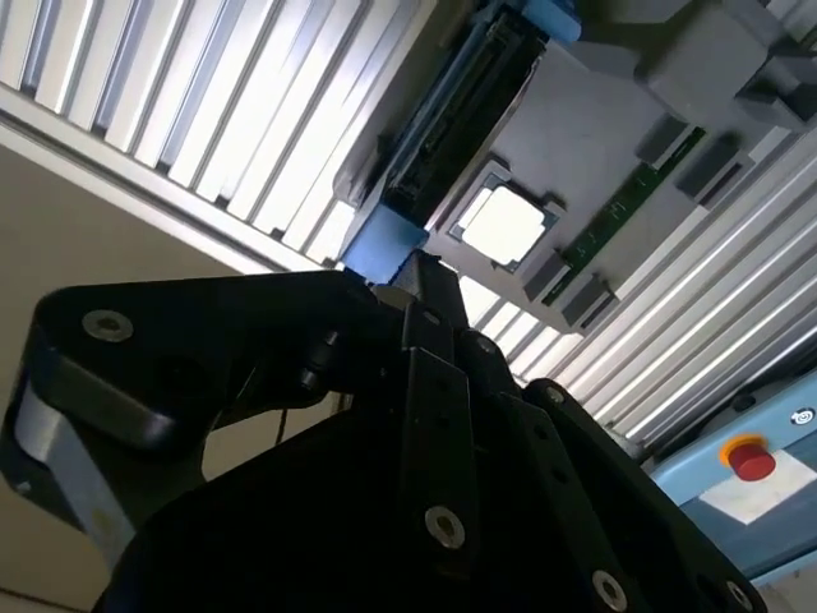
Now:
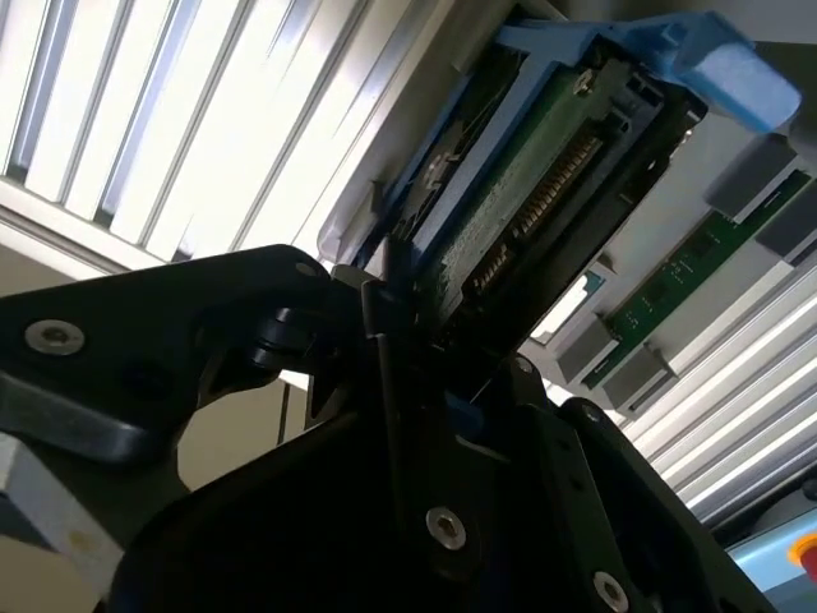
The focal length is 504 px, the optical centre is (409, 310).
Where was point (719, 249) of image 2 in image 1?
[643, 190]
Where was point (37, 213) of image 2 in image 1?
[111, 162]
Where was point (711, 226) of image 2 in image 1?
[640, 174]
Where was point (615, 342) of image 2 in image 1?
[567, 268]
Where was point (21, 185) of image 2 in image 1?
[100, 140]
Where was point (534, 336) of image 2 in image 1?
[503, 264]
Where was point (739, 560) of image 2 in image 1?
[679, 462]
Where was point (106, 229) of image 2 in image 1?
[165, 175]
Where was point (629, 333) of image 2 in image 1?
[578, 261]
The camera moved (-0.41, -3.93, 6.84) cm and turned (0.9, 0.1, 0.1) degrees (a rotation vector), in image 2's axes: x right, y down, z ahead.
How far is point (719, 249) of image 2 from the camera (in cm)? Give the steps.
In image 1: (643, 190)
Lens distortion: small
Corrected for the turn = (643, 190) rotated by (-0.9, -0.1, -0.1) degrees = (641, 198)
Parallax in x = 641 - 719 = -78 px
Pixels from centre = 641 - 409 = 232 px
Depth = (focal length * move right - pixels from centre * move ahead) / parallax = (504 * (-0.41) - 232 * 6.84) / (-78) = (-206.64 - 1586.88) / (-78) = -1793.52 / (-78) = 23.0 cm
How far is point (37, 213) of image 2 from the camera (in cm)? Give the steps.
In image 1: (111, 162)
Lens distortion: small
Corrected for the turn = (111, 162) rotated by (-0.9, -0.1, -0.1) degrees = (111, 171)
Parallax in x = 111 - 37 = 74 px
Pixels from centre = 111 - 409 = -298 px
Depth = (focal length * move right - pixels from centre * move ahead) / parallax = (504 * (-0.41) - (-298) * 6.84) / 74 = (-206.64 - (-2038.32)) / 74 = 1831.68 / 74 = 24.8 cm
